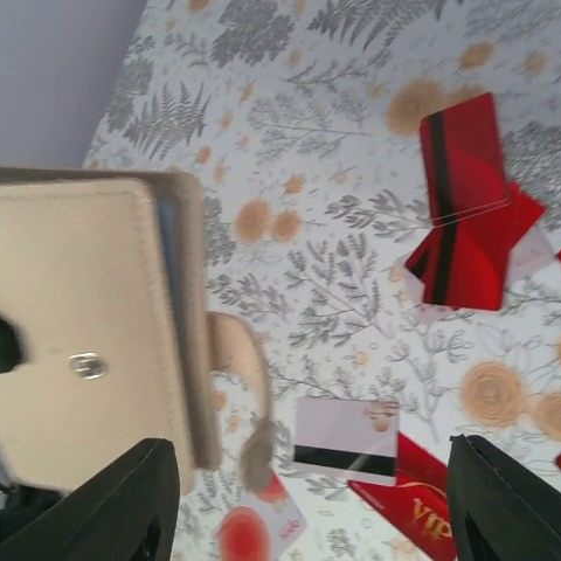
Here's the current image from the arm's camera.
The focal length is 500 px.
Q1. After turning this image 90 degrees to the left, is the tan card holder at (42, 239) in the bottom or top half?
[A] top
[B] bottom
A1. [B] bottom

Q2. Sliding the camera sideways to centre the tan card holder at (42, 239), which way should it move, left or right?
[A] right
[B] left
A2. [B] left

